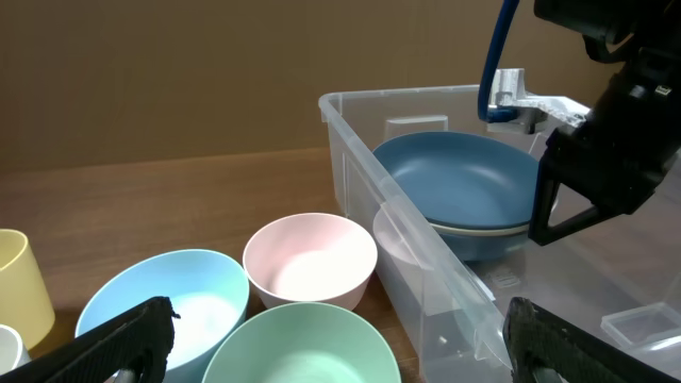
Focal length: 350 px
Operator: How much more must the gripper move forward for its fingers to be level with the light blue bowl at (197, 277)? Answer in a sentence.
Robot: The approach-axis offset between the TCP and the light blue bowl at (197, 277) is 176 mm.
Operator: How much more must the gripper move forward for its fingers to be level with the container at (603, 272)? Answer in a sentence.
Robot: The approach-axis offset between the TCP and the container at (603, 272) is 208 mm.
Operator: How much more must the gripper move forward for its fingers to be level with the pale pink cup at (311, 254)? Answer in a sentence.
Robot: The approach-axis offset between the TCP and the pale pink cup at (311, 254) is 223 mm.
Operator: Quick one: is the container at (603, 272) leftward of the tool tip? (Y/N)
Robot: N
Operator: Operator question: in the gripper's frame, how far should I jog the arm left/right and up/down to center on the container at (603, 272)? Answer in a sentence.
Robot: To center the container at (603, 272) on the tool axis, the gripper moves 268 mm to the right and 155 mm down.
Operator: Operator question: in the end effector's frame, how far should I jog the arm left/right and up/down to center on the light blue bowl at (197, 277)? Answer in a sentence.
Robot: The in-plane displacement from the gripper axis to the light blue bowl at (197, 277) amounts to 131 mm to the left and 135 mm down.
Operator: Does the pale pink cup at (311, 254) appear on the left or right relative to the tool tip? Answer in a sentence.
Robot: With the gripper as reference, the pale pink cup at (311, 254) sits to the left.
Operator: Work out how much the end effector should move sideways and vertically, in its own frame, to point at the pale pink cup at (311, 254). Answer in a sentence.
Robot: The sideways and vertical offset from the gripper's axis to the pale pink cup at (311, 254) is 32 mm to the left and 144 mm down.
